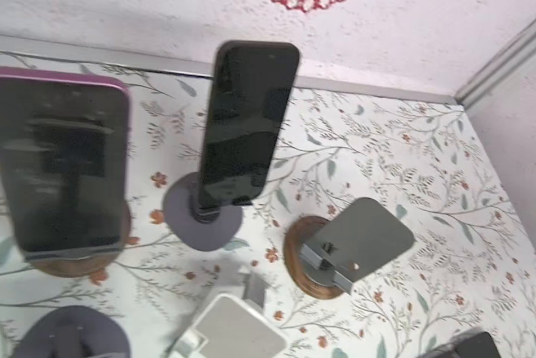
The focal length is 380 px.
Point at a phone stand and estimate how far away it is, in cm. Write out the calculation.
Location: (207, 231)
Edge pixels: (167, 190), (230, 239)
Apparent size = √((230 - 167)² + (239 - 190)²) = 80 px
True size ≈ 8.1 cm
Distance from the camera = focal length × true size / apparent size = 380 × 8.1 / 80 = 38.5 cm
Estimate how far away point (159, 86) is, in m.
0.451
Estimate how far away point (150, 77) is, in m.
0.451
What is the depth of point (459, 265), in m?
0.545
